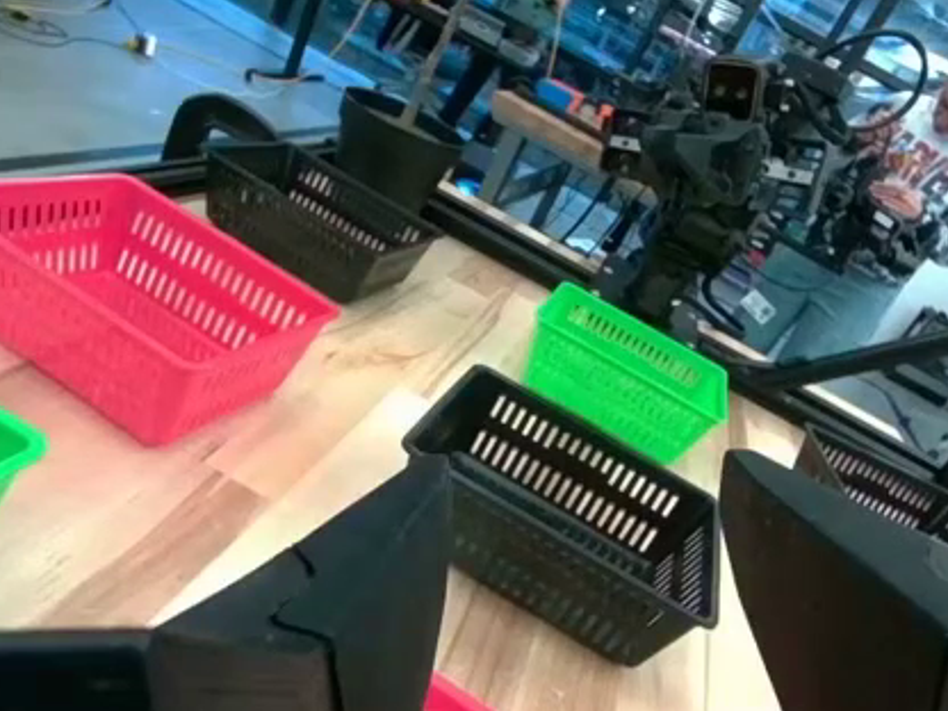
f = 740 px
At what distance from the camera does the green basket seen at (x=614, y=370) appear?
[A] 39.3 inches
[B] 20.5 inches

[B] 20.5 inches

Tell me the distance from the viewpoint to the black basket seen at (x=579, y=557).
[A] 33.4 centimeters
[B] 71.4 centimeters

[A] 33.4 centimeters

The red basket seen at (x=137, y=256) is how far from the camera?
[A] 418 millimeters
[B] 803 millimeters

[A] 418 millimeters

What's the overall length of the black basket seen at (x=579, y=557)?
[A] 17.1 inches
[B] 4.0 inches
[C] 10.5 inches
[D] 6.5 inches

[D] 6.5 inches

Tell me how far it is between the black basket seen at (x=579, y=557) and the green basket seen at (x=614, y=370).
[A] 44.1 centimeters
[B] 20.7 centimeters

[B] 20.7 centimeters

